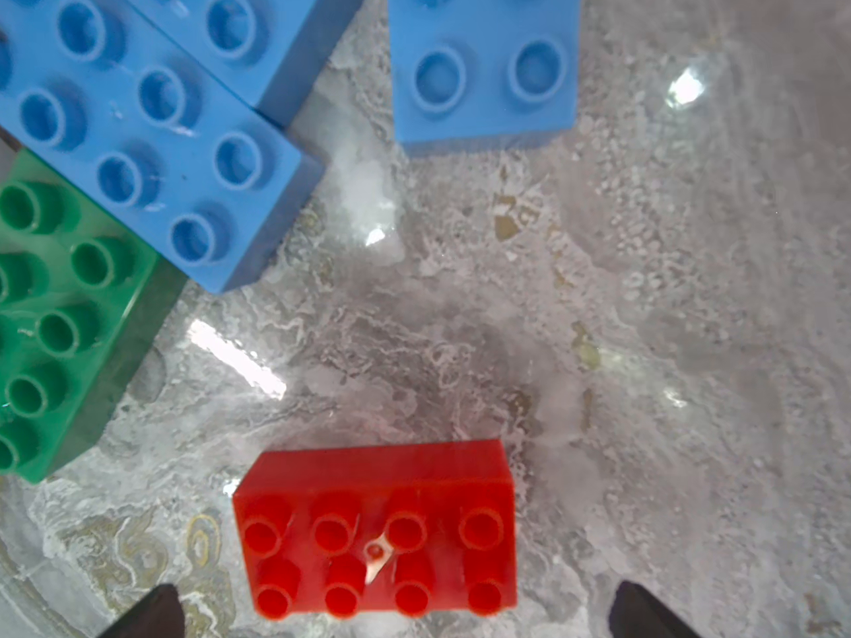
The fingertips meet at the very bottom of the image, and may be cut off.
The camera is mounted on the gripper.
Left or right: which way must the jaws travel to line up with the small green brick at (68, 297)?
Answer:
left
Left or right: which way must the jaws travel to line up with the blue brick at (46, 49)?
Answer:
left
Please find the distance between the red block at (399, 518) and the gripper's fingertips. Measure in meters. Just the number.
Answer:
0.018
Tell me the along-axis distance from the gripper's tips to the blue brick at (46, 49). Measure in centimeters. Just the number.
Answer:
3.1
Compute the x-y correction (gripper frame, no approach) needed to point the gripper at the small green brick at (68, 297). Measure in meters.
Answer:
left 0.068, up 0.057
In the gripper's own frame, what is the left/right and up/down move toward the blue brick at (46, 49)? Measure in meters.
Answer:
left 0.063, up 0.098
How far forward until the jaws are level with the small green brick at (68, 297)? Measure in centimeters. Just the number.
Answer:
2.5
